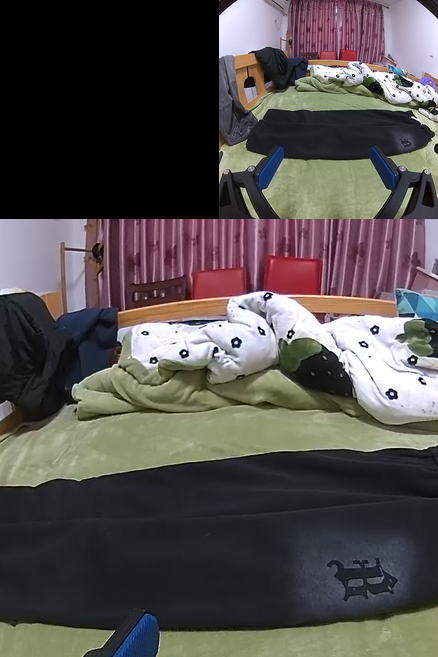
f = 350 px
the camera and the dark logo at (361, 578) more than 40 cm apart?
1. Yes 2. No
2. No
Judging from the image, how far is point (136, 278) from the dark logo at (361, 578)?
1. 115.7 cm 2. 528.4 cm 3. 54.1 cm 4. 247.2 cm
4. 247.2 cm
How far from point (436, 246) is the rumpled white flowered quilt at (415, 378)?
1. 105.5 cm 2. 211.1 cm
2. 211.1 cm
